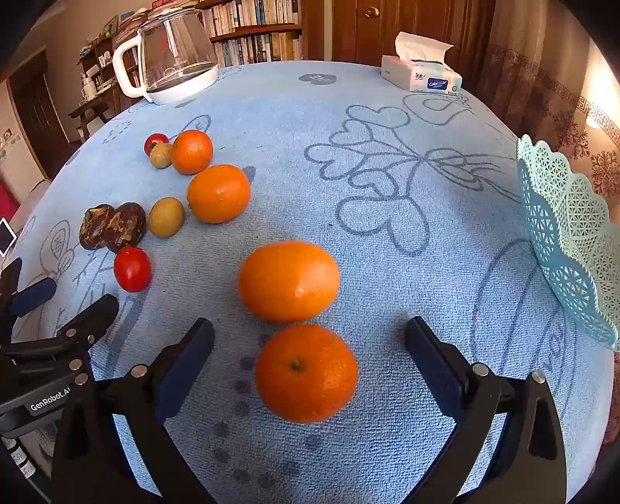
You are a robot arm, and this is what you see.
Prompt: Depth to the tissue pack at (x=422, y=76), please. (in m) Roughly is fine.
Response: Approximately 0.27 m

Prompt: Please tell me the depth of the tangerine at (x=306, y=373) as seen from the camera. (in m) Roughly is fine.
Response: Approximately 0.07 m

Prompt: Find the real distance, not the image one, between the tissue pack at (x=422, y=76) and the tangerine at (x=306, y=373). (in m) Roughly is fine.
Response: Approximately 0.42 m

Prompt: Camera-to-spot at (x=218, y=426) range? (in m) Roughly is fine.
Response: Approximately 0.08 m

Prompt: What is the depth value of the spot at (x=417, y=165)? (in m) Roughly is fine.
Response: Approximately 0.18 m

